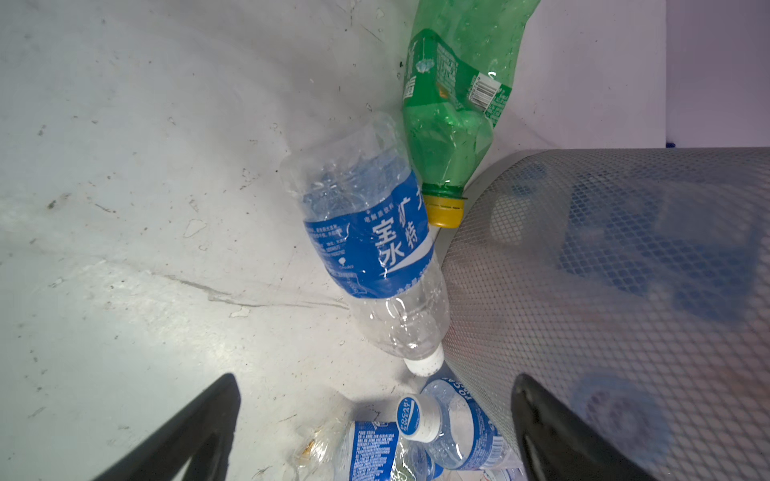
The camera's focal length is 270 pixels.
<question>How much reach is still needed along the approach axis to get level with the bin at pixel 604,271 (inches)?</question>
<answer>1.5 inches</answer>
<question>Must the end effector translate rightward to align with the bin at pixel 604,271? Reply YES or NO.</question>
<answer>YES</answer>
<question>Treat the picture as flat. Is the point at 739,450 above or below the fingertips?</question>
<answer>below</answer>
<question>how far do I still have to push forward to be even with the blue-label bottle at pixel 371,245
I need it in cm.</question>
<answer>4.5 centimeters</answer>
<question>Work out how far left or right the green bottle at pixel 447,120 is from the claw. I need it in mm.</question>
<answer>39 millimeters right</answer>
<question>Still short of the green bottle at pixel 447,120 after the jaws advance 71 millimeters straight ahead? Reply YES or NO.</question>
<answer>YES</answer>
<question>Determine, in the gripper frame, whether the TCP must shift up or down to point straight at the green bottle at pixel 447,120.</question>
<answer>up</answer>
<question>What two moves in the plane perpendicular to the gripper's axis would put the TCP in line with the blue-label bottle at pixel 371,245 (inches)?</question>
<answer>0.1 inches left, then 1.2 inches up</answer>
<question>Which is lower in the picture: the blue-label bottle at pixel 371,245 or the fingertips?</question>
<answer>the fingertips</answer>
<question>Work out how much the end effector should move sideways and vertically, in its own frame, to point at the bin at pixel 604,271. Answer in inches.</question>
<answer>4.0 inches right, then 0.8 inches up</answer>
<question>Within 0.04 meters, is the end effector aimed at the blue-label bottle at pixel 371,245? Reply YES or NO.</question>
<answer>YES</answer>
